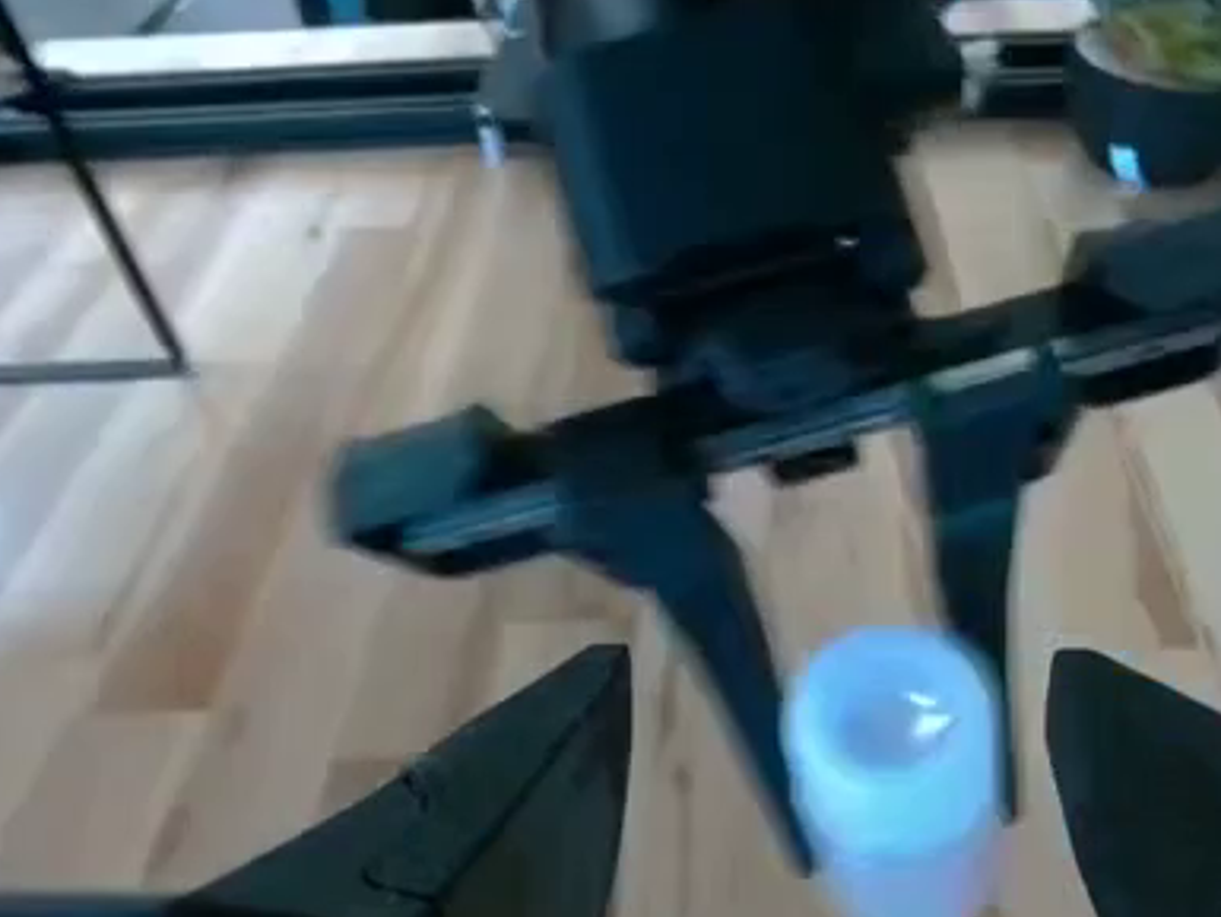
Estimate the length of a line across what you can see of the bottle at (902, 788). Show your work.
True span: about 3.1 cm
Endpoints: (793, 793), (999, 784)
Span in the image = sqrt((999 - 793)^2 + (793 - 784)^2) = 206 px
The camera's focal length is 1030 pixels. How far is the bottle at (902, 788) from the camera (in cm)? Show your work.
Distance = focal length * true span / span in the image = 1030 * 3.1 / 206 = 15.5 cm
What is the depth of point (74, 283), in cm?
48.5
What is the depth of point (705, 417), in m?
0.190
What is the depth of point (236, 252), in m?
0.502
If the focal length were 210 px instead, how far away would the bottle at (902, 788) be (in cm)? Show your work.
Distance = focal length * true span / span in the image = 210 * 3.1 / 206 = 3.2 cm
